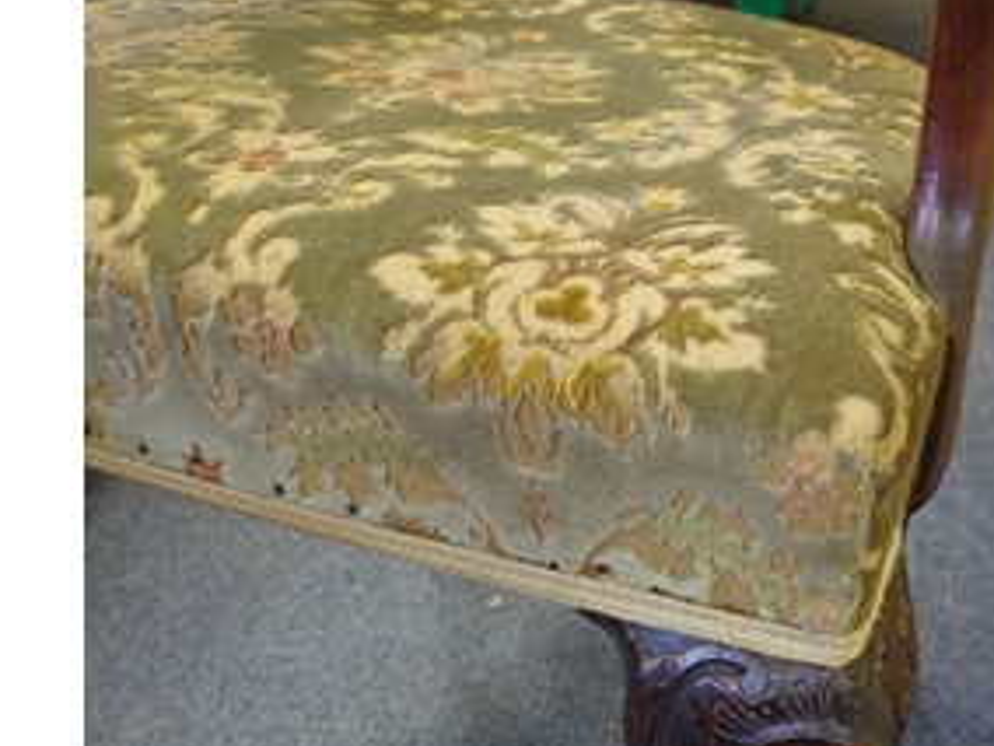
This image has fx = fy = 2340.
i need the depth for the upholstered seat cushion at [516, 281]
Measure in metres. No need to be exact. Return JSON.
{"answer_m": 1.3}
